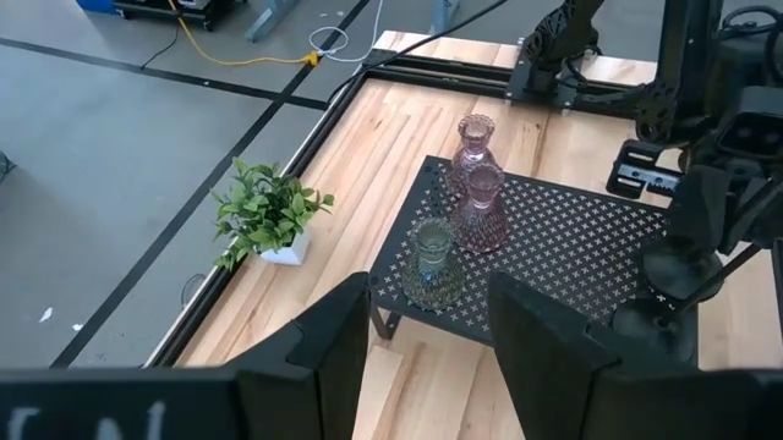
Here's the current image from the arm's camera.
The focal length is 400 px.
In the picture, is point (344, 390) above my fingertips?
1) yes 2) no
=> 2)
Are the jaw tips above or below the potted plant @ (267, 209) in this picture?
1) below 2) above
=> 1)
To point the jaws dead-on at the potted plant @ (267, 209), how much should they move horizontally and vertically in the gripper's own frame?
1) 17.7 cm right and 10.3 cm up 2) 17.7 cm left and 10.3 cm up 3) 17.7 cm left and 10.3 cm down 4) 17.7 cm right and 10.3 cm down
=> 3)
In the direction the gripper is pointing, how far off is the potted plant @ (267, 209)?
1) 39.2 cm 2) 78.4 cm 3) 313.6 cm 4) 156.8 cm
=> 1)
